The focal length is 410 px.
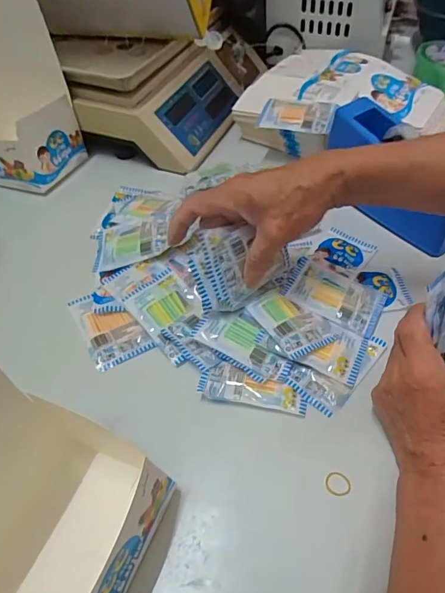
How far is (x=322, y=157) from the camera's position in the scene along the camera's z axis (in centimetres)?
36.0

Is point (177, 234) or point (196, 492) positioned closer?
point (196, 492)

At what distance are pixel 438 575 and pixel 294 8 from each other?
0.93 meters

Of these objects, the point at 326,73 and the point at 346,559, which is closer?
the point at 346,559

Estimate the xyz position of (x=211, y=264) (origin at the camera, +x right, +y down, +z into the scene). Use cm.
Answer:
(-0.7, -2.5, 39.0)

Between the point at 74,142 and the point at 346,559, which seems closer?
the point at 346,559

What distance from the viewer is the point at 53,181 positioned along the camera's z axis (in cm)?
61.7

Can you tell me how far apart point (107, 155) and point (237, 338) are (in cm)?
40.4

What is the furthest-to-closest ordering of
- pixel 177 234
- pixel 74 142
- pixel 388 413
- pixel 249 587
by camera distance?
pixel 74 142 → pixel 177 234 → pixel 388 413 → pixel 249 587

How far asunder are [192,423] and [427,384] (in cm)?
20.3

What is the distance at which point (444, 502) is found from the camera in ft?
0.82

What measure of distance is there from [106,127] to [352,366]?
0.48 m

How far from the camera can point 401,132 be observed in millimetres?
497

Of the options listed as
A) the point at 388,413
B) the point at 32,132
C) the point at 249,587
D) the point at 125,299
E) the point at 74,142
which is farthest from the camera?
the point at 74,142

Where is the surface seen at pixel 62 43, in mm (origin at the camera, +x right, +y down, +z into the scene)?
(-213, -338, 657)

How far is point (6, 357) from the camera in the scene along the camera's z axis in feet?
1.61

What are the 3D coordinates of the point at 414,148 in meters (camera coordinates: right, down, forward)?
(0.153, -0.113, 0.332)

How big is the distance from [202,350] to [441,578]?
265mm

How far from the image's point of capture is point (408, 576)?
0.23 m

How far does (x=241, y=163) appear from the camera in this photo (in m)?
0.62

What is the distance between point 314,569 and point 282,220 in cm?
28.0

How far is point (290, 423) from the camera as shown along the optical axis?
35.5 centimetres

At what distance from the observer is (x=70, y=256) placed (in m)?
0.57
